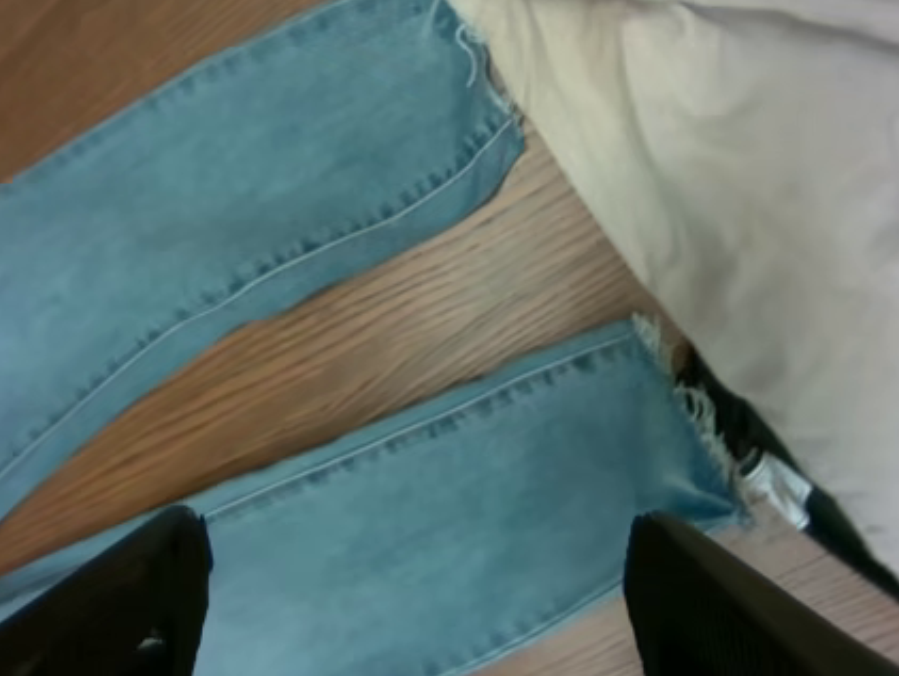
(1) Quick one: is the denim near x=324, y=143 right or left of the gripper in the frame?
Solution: left
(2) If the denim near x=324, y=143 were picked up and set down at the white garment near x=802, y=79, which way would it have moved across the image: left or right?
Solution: right
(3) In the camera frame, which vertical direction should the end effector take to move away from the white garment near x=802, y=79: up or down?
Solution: down
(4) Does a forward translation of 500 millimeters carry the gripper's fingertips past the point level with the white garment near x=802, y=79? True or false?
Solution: true
